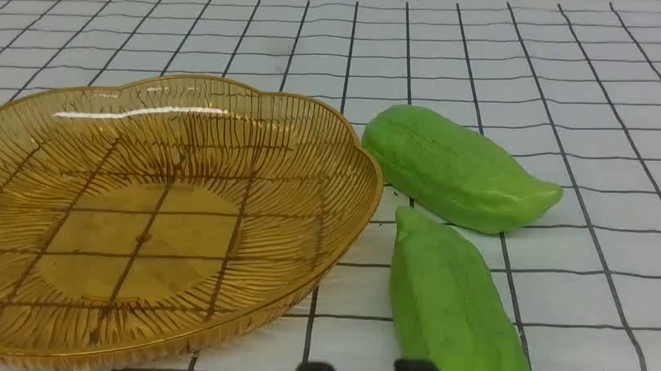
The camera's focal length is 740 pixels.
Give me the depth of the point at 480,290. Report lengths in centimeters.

Around 29 cm.

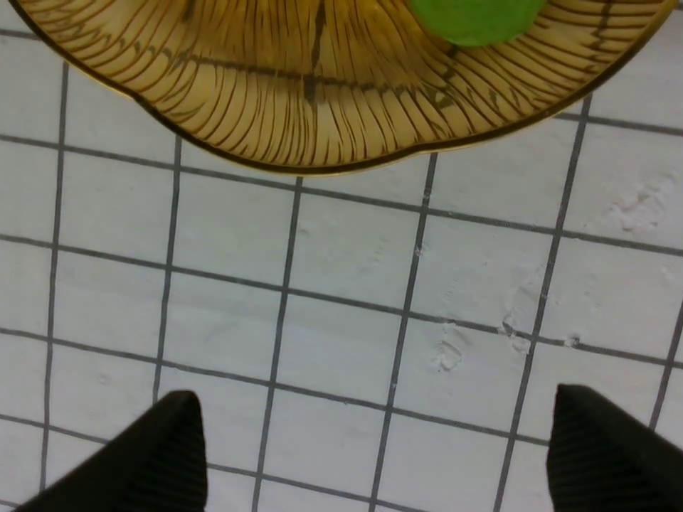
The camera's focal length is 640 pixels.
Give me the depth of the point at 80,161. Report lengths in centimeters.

Around 25 cm.

